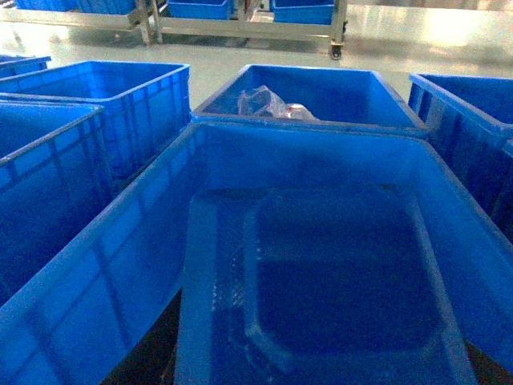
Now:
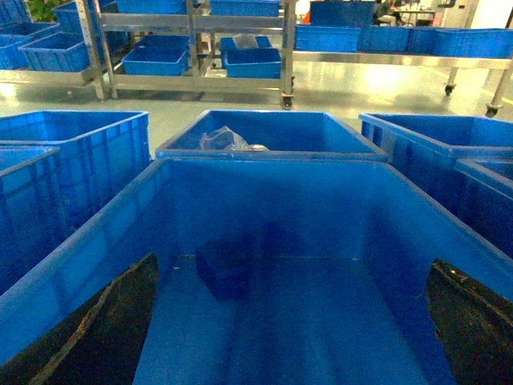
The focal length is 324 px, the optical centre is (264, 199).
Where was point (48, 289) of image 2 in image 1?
[89, 254]
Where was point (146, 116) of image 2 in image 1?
[187, 70]
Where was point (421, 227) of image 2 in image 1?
[448, 216]
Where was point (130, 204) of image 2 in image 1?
[163, 172]
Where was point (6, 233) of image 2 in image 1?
[59, 187]
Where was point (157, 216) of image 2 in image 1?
[190, 181]
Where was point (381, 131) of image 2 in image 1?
[431, 98]
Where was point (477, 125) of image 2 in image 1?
out of view
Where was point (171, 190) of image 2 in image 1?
[205, 154]
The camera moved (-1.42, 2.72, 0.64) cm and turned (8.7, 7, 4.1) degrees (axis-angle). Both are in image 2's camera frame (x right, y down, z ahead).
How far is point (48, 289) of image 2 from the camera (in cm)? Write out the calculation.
In image 1: (89, 254)
Lens distortion: small
Without the rotation = (89, 254) rotated by (-8.7, -7, -4.1) degrees = (32, 329)
Shift in y = 329 - 289 = 40 px
Pixels from centre = 329 - 199 = 130 px
Depth = (focal length · move down - pixels from centre · move ahead) / shift = (324 · 2.72 - 130 · 0.64) / 40 = (881.28 - 83.2) / 40 = 798.08 / 40 = 20.0 cm
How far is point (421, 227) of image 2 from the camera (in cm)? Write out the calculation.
In image 1: (448, 216)
Lens distortion: small
Without the rotation = (448, 216) rotated by (-8.7, -7, -4.1) degrees = (404, 252)
Shift in y = 252 - 227 = 25 px
Pixels from centre = 252 - 199 = 53 px
Depth = (focal length · move down - pixels from centre · move ahead) / shift = (324 · 2.72 - 53 · 0.64) / 25 = (881.28 - 33.92) / 25 = 847.36 / 25 = 33.9 cm
